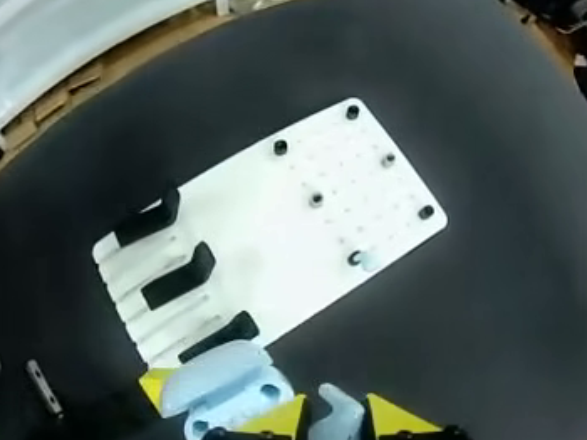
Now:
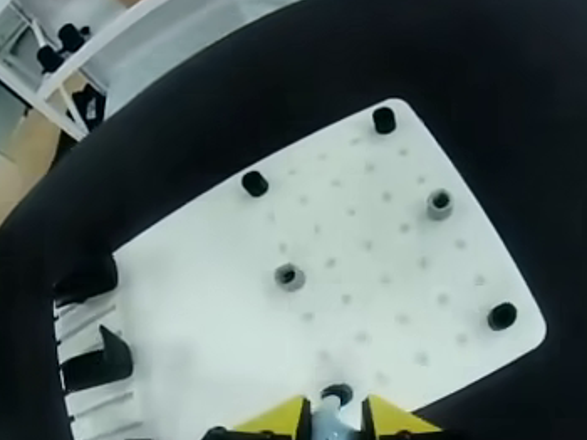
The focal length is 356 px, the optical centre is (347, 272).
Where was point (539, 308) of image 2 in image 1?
[442, 208]
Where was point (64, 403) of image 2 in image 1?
[126, 331]
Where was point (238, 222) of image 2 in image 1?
[271, 171]
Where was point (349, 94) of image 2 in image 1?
[325, 92]
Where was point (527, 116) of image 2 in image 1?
[428, 110]
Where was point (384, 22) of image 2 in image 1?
[337, 39]
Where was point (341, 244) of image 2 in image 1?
[339, 181]
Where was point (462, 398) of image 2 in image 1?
[413, 255]
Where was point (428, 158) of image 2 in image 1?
[378, 135]
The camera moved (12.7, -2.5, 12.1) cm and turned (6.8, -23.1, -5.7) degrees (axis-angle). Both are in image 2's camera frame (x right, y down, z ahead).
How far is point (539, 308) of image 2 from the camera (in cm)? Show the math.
Match in image 1: (442, 208)
Lens distortion: too large to triangulate
Depth ≈ 15.1 cm
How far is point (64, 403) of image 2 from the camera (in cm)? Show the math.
Match in image 1: (126, 331)
Lens distortion: too large to triangulate
Depth ≈ 18.9 cm
